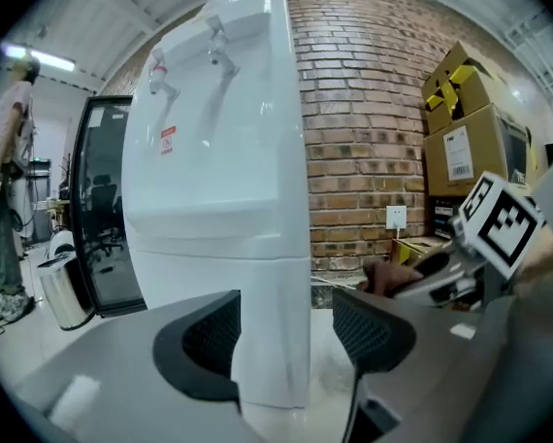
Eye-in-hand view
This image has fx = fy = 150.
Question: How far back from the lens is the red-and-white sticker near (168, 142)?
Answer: Close to 0.183 metres.

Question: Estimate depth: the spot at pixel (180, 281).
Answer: Depth: 0.172 metres.

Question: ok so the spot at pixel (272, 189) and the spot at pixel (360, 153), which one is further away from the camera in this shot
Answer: It's the spot at pixel (360, 153).

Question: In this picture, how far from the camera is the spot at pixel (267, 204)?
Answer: Depth: 0.136 metres.

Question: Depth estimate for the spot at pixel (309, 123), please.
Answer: That's 0.479 metres.

